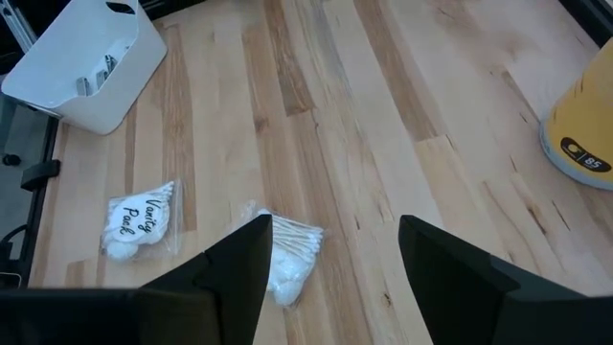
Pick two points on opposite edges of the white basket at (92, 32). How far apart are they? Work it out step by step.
Real span ≈ 15.5 cm
Edge pixels: (46, 30), (139, 92)
Span in the image = √((139 − 46)² + (92 − 30)²) = 112 px
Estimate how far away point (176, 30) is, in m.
0.52
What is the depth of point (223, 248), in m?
0.08
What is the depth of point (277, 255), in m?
0.31
